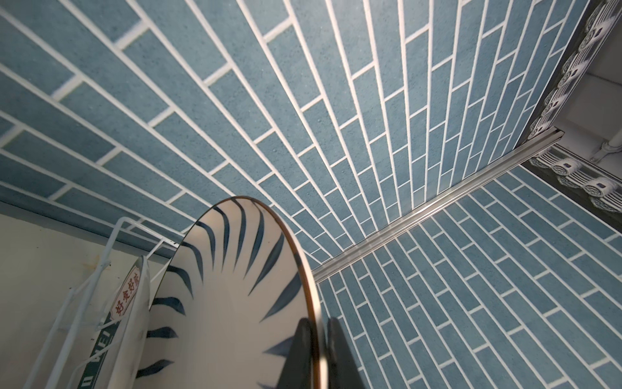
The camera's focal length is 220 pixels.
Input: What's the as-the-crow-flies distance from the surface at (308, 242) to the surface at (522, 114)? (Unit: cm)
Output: ~60.5 centimetres
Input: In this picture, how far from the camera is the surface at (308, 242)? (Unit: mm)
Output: ~592 millimetres
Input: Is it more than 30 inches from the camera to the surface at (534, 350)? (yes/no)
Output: no
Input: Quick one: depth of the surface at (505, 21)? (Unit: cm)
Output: ~33.8 centimetres
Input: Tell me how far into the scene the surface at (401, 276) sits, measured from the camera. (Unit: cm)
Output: ~63.8 centimetres
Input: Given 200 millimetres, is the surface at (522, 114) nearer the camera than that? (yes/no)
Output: no
